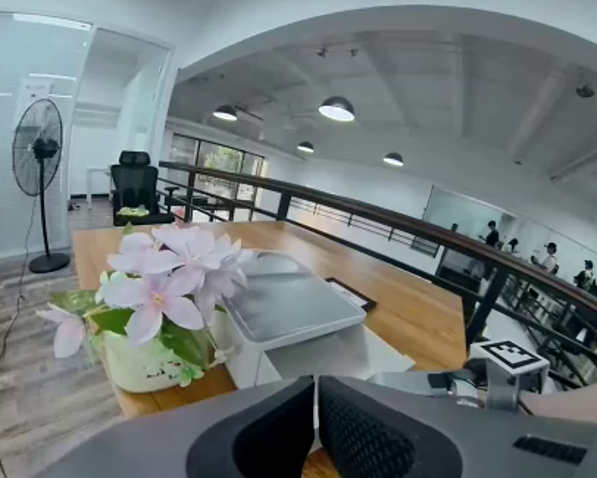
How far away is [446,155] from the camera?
4739 millimetres

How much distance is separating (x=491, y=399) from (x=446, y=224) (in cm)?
655.3

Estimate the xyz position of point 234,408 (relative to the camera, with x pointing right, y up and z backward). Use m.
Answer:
(-0.025, -0.061, -0.066)

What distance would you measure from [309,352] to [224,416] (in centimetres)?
21.8

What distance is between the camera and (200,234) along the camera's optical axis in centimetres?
20.3

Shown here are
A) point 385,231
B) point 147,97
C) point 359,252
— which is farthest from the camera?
point 385,231

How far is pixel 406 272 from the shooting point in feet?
2.94

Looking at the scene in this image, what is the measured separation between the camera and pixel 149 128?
234.9cm

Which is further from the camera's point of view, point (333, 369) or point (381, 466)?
point (333, 369)

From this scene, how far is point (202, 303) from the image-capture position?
0.18 m

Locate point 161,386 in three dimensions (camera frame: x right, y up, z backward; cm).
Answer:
(-16.0, -15.9, -19.6)

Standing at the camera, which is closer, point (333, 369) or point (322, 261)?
point (333, 369)

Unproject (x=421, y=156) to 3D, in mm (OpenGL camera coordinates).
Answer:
(3054, 2181, -5120)

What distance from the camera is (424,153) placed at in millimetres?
5056

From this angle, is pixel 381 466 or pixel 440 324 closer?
pixel 381 466

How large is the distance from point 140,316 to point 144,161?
9.358 feet

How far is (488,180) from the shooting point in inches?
169.29

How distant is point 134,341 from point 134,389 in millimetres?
135

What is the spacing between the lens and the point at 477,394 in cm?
13.3

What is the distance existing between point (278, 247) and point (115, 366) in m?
0.65

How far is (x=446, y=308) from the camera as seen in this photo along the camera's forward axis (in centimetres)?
62.6

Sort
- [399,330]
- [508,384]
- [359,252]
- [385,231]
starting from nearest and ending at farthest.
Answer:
1. [508,384]
2. [399,330]
3. [359,252]
4. [385,231]

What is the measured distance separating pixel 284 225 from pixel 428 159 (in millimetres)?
5463
